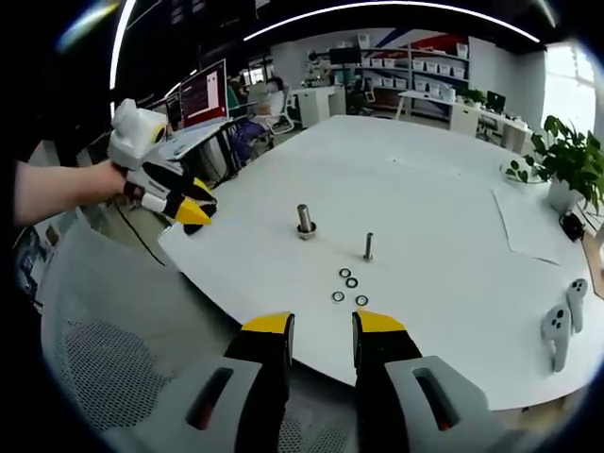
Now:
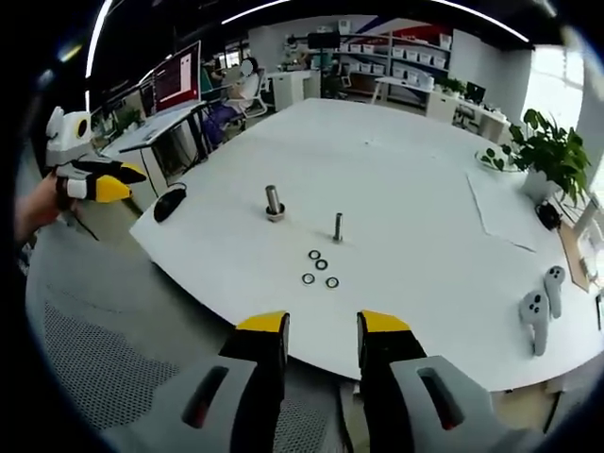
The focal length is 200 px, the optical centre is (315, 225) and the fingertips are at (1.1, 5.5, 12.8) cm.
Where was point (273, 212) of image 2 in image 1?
[304, 231]
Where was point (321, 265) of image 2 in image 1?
[351, 283]
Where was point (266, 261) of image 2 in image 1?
[297, 279]
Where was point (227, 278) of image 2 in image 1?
[257, 294]
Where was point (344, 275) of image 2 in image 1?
[374, 293]
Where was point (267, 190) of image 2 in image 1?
[299, 209]
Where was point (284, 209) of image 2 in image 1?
[315, 227]
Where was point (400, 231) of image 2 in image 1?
[428, 249]
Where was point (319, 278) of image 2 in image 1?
[349, 296]
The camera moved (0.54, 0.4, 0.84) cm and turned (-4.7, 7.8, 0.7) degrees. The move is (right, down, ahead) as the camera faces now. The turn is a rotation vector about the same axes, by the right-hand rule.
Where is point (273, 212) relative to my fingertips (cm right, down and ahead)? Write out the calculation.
Match in image 1: (304, 231)
Lens distortion: small
Corrected for the turn = (304, 231) rotated by (4.7, -7.8, -0.7) degrees = (276, 215)
Disparity in x = 276 - 273 = 3 px, too small to triangulate
Depth ~ 35.4 cm
Right of the camera ~ -7.7 cm
Down from the camera ~ -2.3 cm
Offset = (right, down, depth) - fingertips = (-7.7, -2.3, 35.4) - (1.1, 5.5, 12.8) = (-8.8, -7.8, 22.6) cm
Between the fingers? no
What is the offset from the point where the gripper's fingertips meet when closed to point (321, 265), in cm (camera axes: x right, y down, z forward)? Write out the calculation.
Match in image 1: (351, 283)
Lens distortion: small
Corrected for the turn = (351, 283) rotated by (4.7, -7.8, -0.7) degrees = (324, 265)
Disparity in x = 324 - 321 = 3 px, too small to triangulate
Depth ~ 29.9 cm
Right of the camera ~ 0.8 cm
Down from the camera ~ 6.1 cm
Offset = (right, down, depth) - fingertips = (0.8, 6.1, 29.9) - (1.1, 5.5, 12.8) = (-0.3, 0.6, 17.1) cm
Between the fingers? no
